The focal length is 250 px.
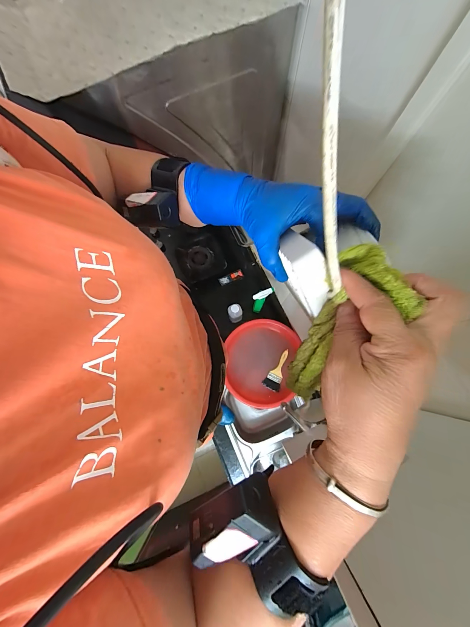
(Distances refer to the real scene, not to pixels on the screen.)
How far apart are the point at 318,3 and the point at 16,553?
62.1cm

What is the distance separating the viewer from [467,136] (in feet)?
0.91

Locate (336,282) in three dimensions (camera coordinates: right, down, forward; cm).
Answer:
(6.9, -2.1, 16.9)

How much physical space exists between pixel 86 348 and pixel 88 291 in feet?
0.12

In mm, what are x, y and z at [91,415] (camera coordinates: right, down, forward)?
(-84, 59, 146)

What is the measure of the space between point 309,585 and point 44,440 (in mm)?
177

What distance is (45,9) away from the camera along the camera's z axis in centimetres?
36.7

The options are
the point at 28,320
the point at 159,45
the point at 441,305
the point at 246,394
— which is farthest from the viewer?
the point at 246,394

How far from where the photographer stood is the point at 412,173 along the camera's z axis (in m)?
0.33

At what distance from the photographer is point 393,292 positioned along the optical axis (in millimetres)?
160

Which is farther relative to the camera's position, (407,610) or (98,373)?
(407,610)

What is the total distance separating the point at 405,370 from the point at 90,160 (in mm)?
330

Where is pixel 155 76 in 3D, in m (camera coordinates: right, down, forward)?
(-0.119, -0.353, 0.371)

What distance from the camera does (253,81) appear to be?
0.44 m

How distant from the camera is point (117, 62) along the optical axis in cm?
34.3

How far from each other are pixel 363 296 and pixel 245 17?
1.484 ft

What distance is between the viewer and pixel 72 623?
0.12 meters

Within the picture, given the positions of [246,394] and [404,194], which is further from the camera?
[246,394]

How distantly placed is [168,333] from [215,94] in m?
0.45

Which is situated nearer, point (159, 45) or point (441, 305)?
point (441, 305)

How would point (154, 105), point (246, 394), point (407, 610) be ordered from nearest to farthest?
point (407, 610), point (154, 105), point (246, 394)

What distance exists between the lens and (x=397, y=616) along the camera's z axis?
9.23 inches

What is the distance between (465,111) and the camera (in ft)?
0.86
